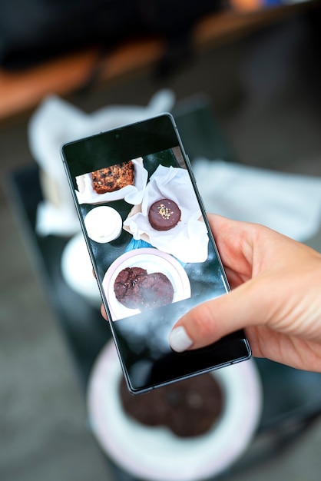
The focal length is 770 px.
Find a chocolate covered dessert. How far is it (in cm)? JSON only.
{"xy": [177, 406], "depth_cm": 65.6}
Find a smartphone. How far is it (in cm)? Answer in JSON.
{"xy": [149, 247], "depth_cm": 50.0}
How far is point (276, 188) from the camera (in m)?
0.760
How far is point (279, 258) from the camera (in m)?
0.483
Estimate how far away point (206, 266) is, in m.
0.502
